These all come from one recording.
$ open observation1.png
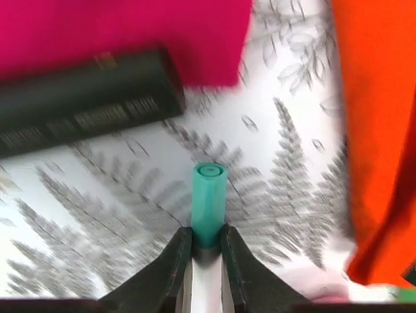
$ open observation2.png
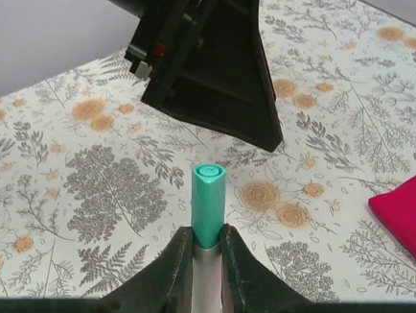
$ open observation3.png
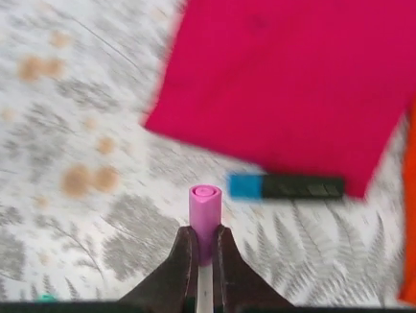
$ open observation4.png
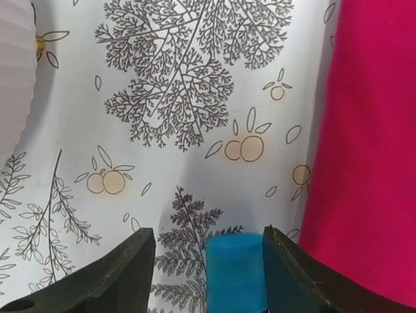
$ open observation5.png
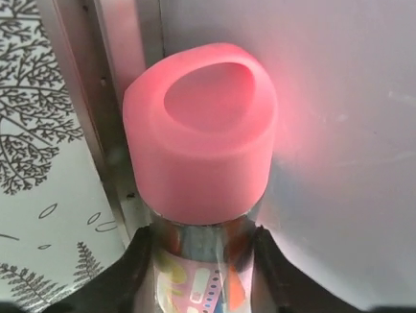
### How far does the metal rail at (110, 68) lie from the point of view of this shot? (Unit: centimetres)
10.3 centimeters.

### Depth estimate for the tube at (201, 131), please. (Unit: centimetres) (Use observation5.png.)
8.5 centimeters.

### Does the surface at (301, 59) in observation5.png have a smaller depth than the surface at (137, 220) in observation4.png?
Yes.

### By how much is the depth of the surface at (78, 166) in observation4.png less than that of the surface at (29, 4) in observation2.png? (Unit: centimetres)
41.3 centimeters.

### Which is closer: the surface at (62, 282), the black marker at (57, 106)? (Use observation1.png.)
The black marker at (57, 106).

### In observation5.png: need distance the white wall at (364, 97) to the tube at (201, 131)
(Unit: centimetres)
3.5 centimeters.

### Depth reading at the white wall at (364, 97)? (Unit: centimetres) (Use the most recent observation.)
7.6 centimeters.

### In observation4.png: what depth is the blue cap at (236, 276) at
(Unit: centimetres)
14.8 centimeters.

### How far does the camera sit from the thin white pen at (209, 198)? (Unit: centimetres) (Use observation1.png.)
13.0 centimeters.

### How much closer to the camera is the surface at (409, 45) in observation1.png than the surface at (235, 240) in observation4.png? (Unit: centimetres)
5.5 centimeters.

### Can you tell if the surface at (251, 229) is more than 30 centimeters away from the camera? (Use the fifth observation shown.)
No.

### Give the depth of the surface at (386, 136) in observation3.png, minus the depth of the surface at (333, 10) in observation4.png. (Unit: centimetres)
16.2 centimeters.

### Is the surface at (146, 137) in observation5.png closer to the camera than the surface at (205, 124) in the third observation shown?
Yes.

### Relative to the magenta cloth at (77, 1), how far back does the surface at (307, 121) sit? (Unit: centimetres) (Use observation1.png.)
3.5 centimeters.

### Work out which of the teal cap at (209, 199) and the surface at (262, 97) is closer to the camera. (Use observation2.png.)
The teal cap at (209, 199).

